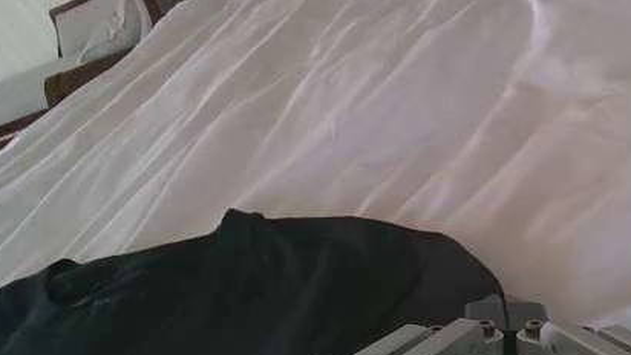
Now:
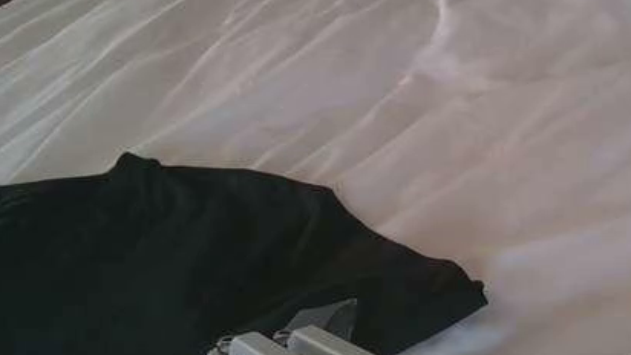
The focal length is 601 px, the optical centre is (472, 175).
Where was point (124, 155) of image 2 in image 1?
[229, 211]
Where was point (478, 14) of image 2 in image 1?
[577, 7]
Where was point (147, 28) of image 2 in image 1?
[240, 70]
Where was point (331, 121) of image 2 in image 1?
[434, 150]
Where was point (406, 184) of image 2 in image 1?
[530, 218]
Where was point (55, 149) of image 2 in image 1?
[165, 209]
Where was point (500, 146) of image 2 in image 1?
out of view
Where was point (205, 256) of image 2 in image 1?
[321, 324]
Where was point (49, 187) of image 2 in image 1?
[161, 254]
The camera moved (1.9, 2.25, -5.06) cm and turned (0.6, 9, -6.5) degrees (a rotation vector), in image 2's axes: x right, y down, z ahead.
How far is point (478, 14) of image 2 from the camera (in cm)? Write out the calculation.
In image 1: (577, 7)
Lens distortion: small
Without the rotation = (577, 7) rotated by (-0.6, -9, 6.5) degrees = (499, 24)
Shift in x = 499 − 478 = 21 px
Pixels from centre = 499 − 472 = 27 px
Depth = (focal length × move right − pixels from centre × move ahead) ÷ shift = (601 × 1.9 − 27 × (-5.06)) ÷ 21 = (1141.9 − (-136.62)) ÷ 21 = 1278.52 ÷ 21 = 60.9 cm
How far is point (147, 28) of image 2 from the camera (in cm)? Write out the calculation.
In image 1: (240, 70)
Lens distortion: small
Without the rotation = (240, 70) rotated by (-0.6, -9, 6.5) degrees = (139, 36)
Shift in x = 139 − 147 = -8 px, too small to triangulate
Depth ≈ 76.3 cm
